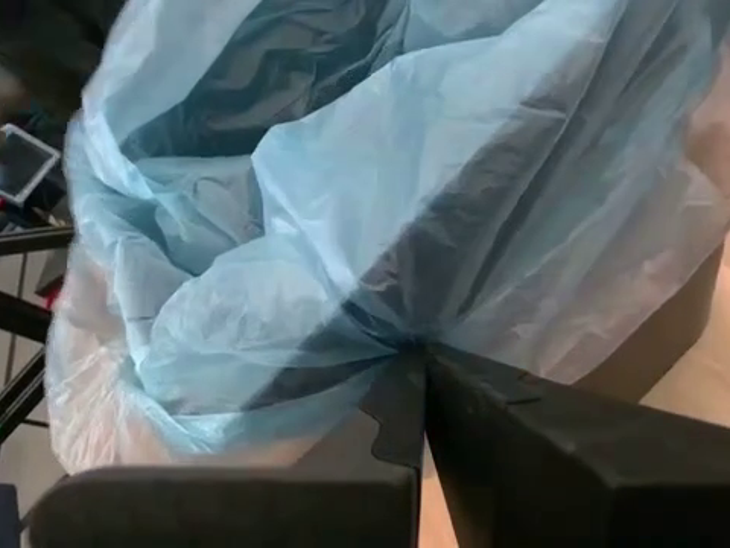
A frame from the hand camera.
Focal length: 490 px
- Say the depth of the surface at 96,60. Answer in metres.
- 0.242 m
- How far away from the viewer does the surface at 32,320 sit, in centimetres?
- 63.1 cm
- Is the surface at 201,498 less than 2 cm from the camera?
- No
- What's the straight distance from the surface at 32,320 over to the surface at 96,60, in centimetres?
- 51.5 cm
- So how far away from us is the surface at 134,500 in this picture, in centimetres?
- 3.5 cm
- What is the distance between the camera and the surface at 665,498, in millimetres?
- 37 mm
